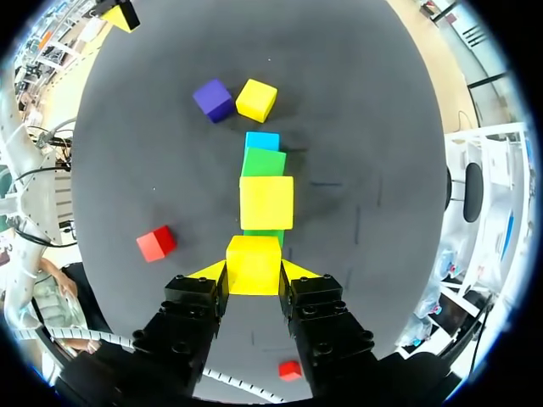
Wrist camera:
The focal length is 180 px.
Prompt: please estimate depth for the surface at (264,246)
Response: It's roughly 4.1 inches from the lens.

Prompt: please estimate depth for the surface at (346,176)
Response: It's roughly 7.2 inches from the lens.

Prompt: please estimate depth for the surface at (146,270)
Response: It's roughly 7.8 inches from the lens.

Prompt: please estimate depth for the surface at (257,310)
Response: It's roughly 8.0 inches from the lens.

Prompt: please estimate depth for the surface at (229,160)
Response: It's roughly 7.2 inches from the lens.

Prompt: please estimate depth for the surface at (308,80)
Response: It's roughly 6.8 inches from the lens.

